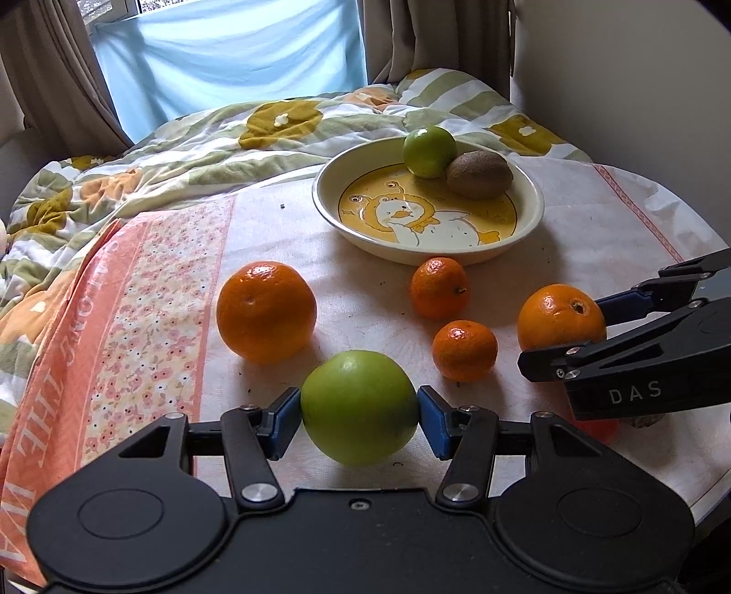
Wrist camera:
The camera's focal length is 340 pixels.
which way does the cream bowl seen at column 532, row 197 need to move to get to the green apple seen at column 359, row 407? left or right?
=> left
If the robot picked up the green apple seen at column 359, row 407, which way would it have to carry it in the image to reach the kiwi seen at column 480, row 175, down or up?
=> up
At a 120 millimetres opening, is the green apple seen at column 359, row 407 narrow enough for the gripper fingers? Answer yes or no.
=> Yes
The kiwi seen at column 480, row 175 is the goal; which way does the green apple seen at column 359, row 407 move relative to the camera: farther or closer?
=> farther
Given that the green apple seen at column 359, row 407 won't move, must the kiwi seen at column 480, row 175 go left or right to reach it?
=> left
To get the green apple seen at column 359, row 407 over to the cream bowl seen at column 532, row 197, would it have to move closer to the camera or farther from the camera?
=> farther
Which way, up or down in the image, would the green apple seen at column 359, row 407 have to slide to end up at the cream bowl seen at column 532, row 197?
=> up
